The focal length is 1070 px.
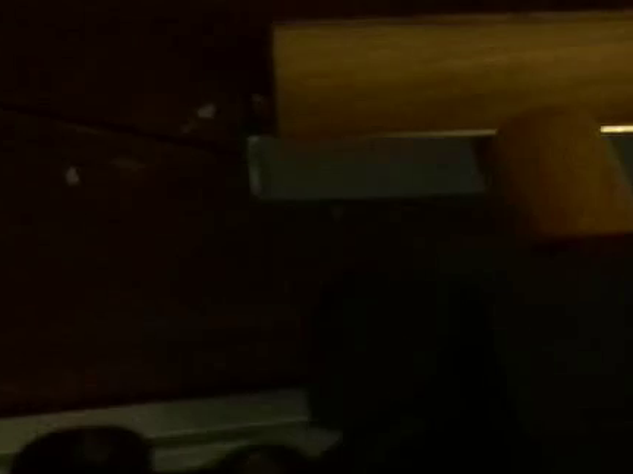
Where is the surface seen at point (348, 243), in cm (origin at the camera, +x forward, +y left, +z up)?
(31.7, -1.0, -0.2)

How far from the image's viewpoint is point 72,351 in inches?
13.00

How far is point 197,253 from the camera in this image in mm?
313

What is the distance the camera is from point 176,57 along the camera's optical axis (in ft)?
0.903

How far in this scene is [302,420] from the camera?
337 millimetres

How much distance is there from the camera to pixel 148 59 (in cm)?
27.5

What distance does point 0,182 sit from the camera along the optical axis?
0.958ft

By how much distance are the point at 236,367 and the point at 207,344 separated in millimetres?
14

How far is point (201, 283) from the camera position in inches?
12.61

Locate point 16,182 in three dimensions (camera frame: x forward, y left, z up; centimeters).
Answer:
(29.2, 7.7, 1.4)

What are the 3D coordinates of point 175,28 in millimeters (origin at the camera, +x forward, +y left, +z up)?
(271, 34, 51)

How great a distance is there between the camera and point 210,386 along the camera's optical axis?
34.6 centimetres

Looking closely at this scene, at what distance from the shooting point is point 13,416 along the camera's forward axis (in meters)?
0.343
